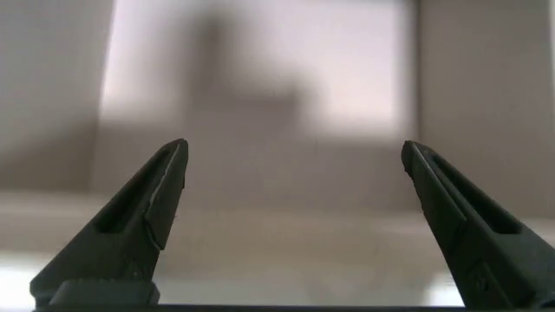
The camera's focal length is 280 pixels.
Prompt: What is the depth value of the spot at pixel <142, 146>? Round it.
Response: around 12 in

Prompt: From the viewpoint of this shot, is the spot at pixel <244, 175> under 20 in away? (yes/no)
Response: yes

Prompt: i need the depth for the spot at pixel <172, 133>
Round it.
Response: around 12 in

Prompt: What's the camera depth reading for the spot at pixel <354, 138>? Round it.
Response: around 12 in

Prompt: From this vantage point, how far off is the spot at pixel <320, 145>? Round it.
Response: around 12 in

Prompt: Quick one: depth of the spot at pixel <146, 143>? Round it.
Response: around 12 in

